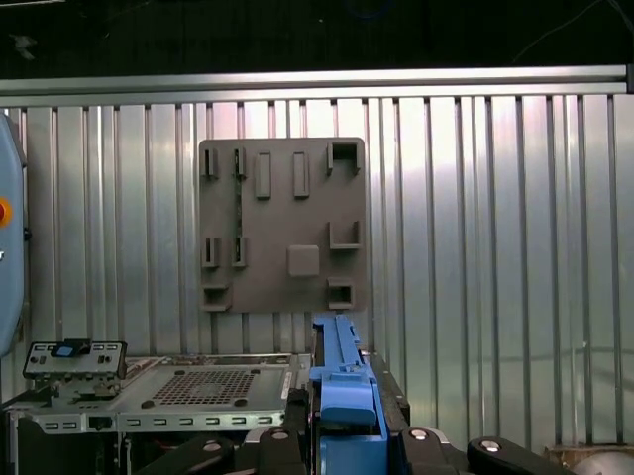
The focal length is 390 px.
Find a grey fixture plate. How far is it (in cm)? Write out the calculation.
Pixel: (282, 200)
Endpoints: (281, 139), (284, 311)
Span in pixels = sqrt((284 - 281)^2 + (311 - 139)^2) = 172 px
Physical span ≈ 21.3 cm
Distance = focal length * physical span / span in pixels = 390 * 21.3 / 172 = 48.3 cm
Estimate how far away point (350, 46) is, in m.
1.313
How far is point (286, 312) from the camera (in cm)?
49.0
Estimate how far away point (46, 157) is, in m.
0.494
